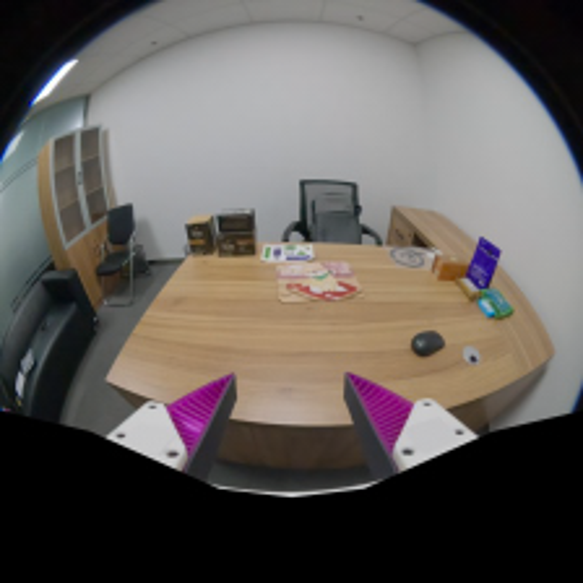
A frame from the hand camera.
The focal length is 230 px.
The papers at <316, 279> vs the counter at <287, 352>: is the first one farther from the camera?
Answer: yes
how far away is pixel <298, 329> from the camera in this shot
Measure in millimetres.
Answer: about 566 millimetres
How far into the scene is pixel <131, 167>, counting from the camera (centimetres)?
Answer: about 164.0 centimetres
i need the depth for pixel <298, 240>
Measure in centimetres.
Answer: about 219.9 centimetres
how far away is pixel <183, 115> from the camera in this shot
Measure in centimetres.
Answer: about 139.1 centimetres
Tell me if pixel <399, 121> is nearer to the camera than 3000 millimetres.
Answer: yes
